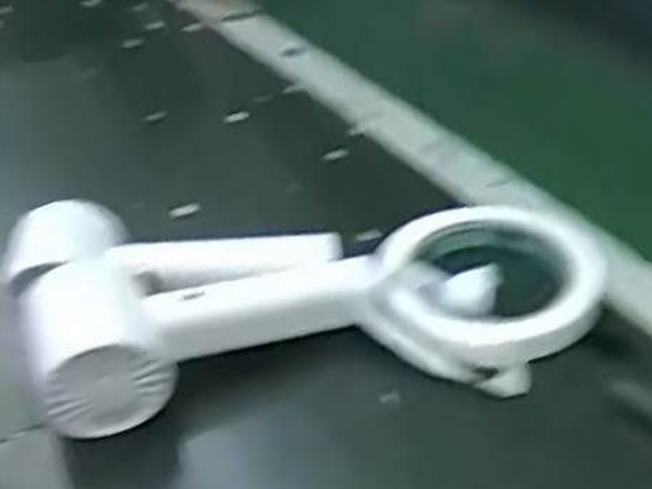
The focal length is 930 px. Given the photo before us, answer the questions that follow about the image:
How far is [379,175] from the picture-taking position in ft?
1.931

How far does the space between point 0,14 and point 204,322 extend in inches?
18.82

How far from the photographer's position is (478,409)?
1.322ft

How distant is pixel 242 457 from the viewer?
38.9 centimetres

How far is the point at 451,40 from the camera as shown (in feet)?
3.068

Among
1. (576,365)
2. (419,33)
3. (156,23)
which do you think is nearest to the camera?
(576,365)

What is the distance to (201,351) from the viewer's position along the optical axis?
0.417m

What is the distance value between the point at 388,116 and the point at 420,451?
304mm

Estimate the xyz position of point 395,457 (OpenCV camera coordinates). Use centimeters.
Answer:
(2.8, 8.8, 38.2)

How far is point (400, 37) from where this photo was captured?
3.085ft

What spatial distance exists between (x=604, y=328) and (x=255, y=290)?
0.160 m

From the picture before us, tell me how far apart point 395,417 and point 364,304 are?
0.058 m

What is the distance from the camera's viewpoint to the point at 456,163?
1.796 ft

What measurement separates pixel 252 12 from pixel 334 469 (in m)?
0.482

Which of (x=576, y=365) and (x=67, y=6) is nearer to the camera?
(x=576, y=365)

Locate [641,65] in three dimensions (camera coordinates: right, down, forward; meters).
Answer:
(0.254, -0.144, 0.756)

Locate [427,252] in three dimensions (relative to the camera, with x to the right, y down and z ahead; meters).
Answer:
(0.052, 0.004, 0.476)

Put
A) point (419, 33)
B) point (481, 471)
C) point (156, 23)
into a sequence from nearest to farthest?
point (481, 471) < point (156, 23) < point (419, 33)

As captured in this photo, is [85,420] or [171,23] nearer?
[85,420]

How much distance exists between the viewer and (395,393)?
0.409 meters

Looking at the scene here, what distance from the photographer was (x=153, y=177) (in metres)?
0.873

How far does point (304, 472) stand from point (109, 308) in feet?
0.421

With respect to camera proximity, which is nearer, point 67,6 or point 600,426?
point 600,426
